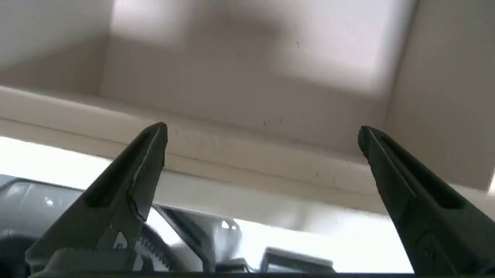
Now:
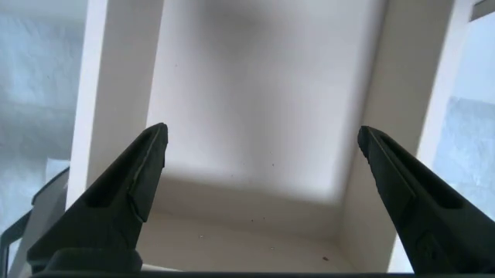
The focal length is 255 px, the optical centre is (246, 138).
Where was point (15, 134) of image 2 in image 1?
out of view
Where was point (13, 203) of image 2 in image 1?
out of view
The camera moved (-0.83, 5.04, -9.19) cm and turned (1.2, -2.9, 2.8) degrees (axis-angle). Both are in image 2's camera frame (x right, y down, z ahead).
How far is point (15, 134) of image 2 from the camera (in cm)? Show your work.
In image 1: out of view, so can't triangulate
Depth ≈ 73.8 cm
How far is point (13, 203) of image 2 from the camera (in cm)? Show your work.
In image 1: out of view, so can't triangulate
Depth ≈ 76.6 cm
